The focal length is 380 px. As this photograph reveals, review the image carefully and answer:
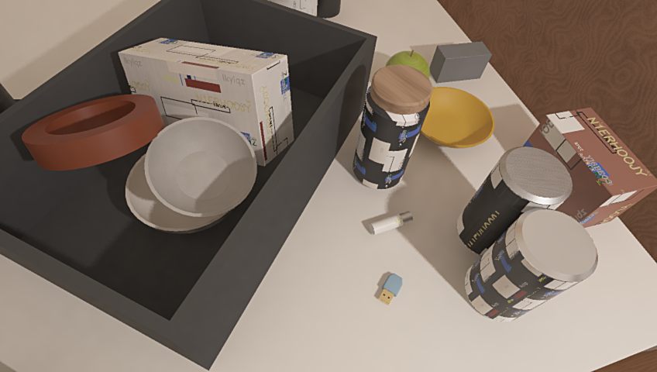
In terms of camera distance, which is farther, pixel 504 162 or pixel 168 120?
pixel 168 120

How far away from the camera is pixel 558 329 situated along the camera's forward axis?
38.3 cm

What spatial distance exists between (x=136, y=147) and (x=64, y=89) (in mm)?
129

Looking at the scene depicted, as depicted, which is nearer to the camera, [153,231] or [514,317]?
[514,317]

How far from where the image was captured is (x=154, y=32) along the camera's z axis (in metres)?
0.458

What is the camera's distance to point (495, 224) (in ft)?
1.219

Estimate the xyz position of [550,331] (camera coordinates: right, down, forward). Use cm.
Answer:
(22.6, 14.8, 38.2)

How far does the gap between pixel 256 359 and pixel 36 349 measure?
0.200 metres

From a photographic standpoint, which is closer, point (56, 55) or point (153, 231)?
point (153, 231)

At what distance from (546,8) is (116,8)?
81.2 cm

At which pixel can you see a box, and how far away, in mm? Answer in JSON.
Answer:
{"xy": [217, 88], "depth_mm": 355}

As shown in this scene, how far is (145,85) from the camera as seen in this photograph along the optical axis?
39.9cm

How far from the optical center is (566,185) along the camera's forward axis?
33.4cm

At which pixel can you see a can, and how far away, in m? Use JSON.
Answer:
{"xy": [512, 195], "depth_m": 0.336}

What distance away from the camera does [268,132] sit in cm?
37.4

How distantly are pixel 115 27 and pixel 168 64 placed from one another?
346 millimetres

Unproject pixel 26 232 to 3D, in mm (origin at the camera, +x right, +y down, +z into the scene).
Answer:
(-323, 50, 401)

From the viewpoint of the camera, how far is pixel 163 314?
364 millimetres

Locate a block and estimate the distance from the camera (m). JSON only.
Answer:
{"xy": [459, 62], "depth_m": 0.564}

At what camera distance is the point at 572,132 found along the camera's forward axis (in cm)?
43.1
